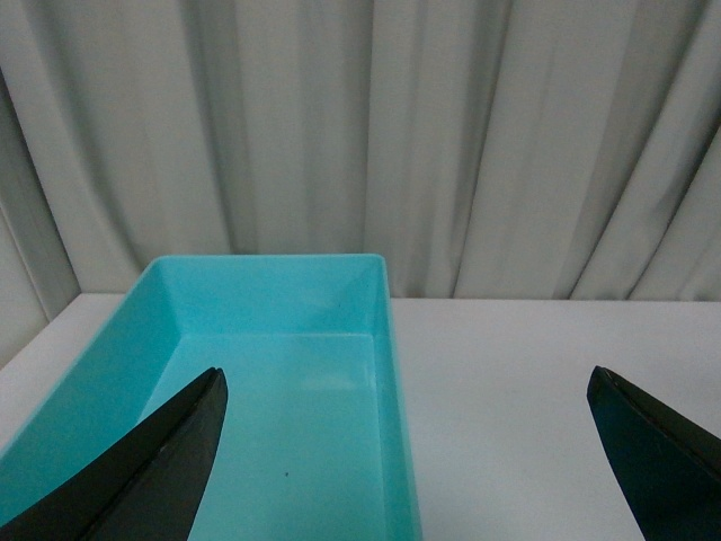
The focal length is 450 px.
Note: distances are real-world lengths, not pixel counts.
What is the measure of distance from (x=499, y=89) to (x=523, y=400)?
31.1 centimetres

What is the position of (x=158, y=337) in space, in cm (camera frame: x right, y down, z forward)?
(-21.0, 6.3, 46.5)

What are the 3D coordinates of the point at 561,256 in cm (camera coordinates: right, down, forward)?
(24.9, -2.6, 55.4)

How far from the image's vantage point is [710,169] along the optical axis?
1.561 ft

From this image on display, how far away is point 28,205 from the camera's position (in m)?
0.502

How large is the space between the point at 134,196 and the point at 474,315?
43.4cm

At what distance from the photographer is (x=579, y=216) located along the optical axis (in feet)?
1.740

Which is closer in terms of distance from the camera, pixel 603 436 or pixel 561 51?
pixel 603 436

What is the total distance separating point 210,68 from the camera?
0.456 metres

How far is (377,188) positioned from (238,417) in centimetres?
27.8

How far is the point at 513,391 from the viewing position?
458 millimetres

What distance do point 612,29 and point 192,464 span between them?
49.5 cm

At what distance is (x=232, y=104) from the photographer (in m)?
0.473

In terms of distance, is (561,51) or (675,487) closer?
(675,487)

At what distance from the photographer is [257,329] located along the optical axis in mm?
515

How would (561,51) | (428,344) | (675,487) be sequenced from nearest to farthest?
1. (675,487)
2. (561,51)
3. (428,344)

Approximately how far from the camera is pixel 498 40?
440mm

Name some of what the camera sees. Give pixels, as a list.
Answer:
- white table [542, 384]
- teal bin [384, 331]
